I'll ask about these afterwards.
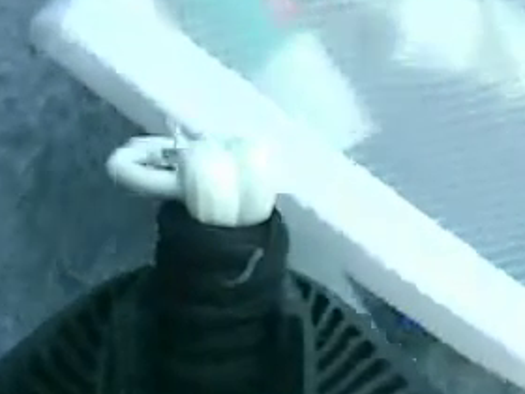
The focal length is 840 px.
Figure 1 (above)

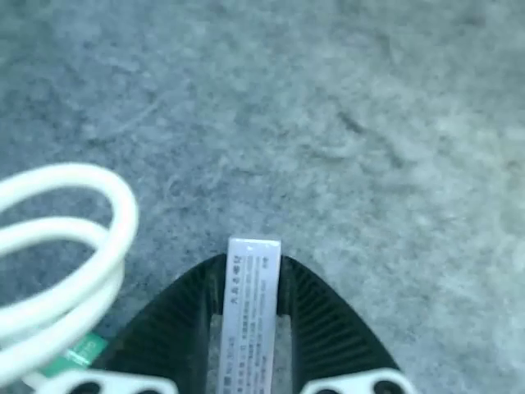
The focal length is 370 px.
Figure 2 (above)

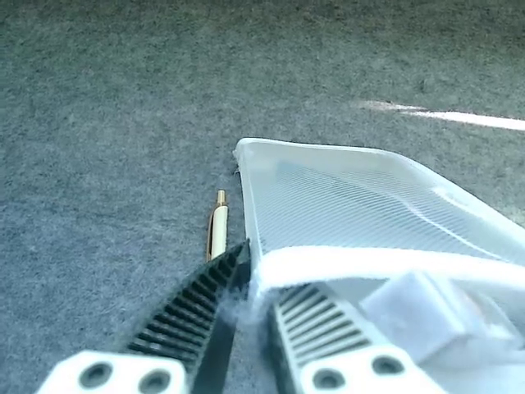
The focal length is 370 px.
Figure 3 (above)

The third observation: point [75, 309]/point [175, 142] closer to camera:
point [75, 309]
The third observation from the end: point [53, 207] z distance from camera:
6.2 inches
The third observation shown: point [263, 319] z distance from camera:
4.1 inches
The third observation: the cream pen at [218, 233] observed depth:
10.4 inches
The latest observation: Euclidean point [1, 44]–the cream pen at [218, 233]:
10.4 inches
